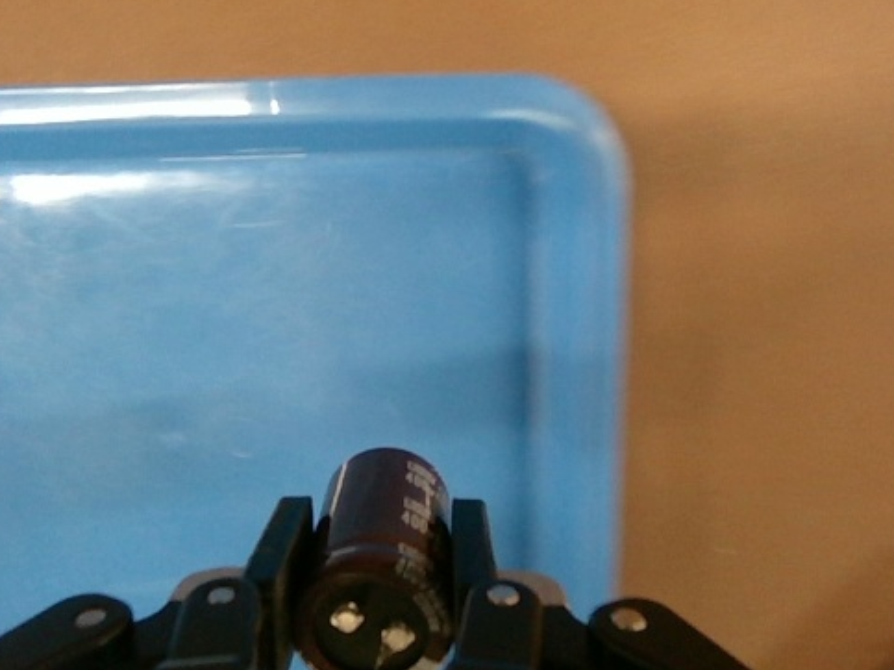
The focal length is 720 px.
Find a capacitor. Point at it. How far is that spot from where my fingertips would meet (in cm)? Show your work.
Where the fingertips would meet: at (379, 566), depth ≈ 16.4 cm
Capacitor: at (374, 633), depth ≈ 12.9 cm
Ahead = object depth - fingertip depth = 12.9 - 16.4 = -3.5 cm
Right of the fingertips ≈ 0.1 cm
Down from the fingertips ≈ -0.1 cm
Straight-line distance = sqrt(ahead^2 + right^2 + down^2) = sqrt((-3.5)^2 + 0.1^2 + (-0.1)^2) = 3.5 cm
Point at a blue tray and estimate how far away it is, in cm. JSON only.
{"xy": [128, 310], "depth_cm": 27.2}
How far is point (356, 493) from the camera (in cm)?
15.2
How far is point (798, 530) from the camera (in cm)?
30.3
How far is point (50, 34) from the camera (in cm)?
25.3
